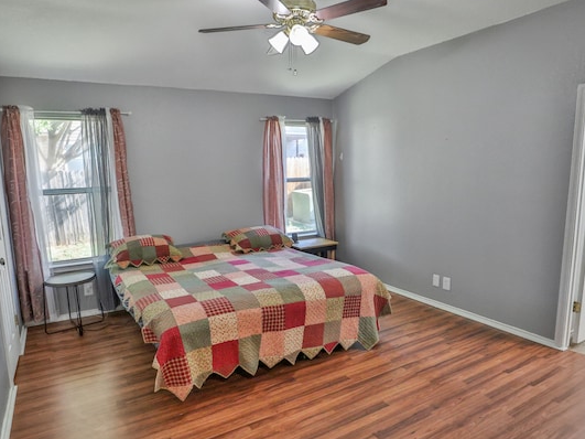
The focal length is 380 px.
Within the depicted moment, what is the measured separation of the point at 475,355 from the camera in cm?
298

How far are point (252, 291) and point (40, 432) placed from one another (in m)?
1.49

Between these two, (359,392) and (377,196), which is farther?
(377,196)

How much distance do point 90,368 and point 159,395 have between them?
2.44 ft

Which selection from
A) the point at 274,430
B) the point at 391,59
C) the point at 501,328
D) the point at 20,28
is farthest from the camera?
the point at 391,59

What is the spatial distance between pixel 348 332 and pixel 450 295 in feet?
4.67

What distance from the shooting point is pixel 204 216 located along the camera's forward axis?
443 centimetres

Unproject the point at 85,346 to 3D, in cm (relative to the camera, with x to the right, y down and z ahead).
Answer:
(-178, 109, 318)

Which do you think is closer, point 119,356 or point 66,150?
point 119,356

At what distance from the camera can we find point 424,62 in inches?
153

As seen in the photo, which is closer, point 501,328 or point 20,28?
point 20,28

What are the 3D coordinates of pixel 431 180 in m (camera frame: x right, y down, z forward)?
(1.41, -0.40, 3.96)

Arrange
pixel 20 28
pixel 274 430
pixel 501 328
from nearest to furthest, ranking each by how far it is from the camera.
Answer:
pixel 274 430 < pixel 20 28 < pixel 501 328

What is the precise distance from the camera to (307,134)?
5.02m

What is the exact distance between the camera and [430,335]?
3.34 m

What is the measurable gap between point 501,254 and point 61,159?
13.8 feet

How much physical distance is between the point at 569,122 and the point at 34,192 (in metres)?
4.51

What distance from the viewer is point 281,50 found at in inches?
101

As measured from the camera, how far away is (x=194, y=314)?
2.44 meters

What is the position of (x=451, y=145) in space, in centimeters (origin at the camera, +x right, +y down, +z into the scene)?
(151, -71, 373)

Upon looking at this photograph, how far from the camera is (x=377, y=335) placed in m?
3.10

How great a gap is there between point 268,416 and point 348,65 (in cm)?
354

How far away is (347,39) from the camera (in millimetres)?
2687
